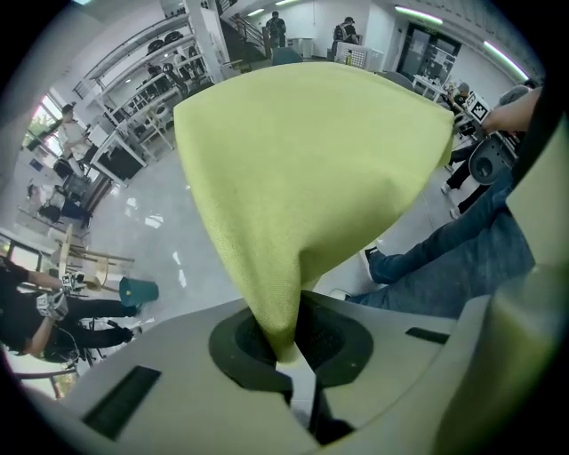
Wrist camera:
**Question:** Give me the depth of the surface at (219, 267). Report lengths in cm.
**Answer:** From the lens, the surface at (219, 267) is about 128.5 cm away.

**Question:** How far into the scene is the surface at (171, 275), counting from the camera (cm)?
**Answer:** In camera coordinates, the surface at (171, 275) has a depth of 126.1 cm.

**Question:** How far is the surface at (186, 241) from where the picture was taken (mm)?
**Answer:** The surface at (186, 241) sits 1392 mm from the camera.

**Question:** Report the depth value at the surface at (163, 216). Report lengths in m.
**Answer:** The range from the camera to the surface at (163, 216) is 1.532 m.

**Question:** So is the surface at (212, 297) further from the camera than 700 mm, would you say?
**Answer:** yes

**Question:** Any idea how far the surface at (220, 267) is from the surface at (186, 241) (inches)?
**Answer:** As the crow flies, the surface at (220, 267) to the surface at (186, 241) is 22.7 in.

